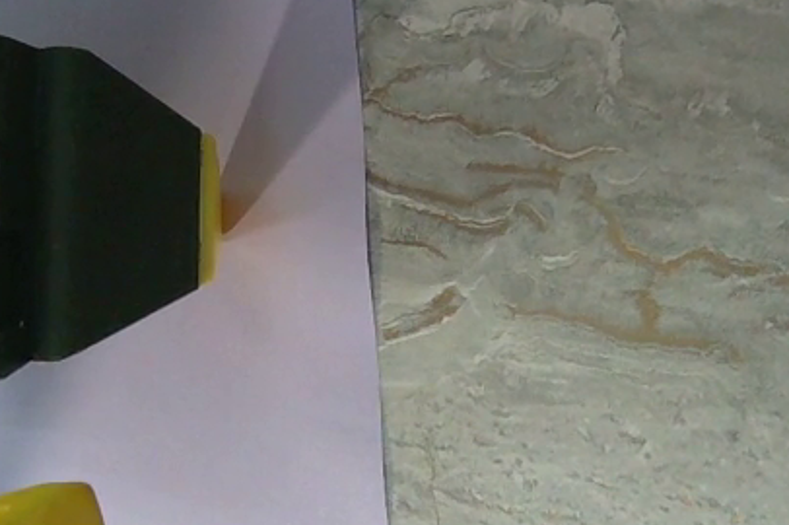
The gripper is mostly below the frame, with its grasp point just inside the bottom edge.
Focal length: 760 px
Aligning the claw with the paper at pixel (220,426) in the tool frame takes 0.07 m to the left and 0.07 m down.
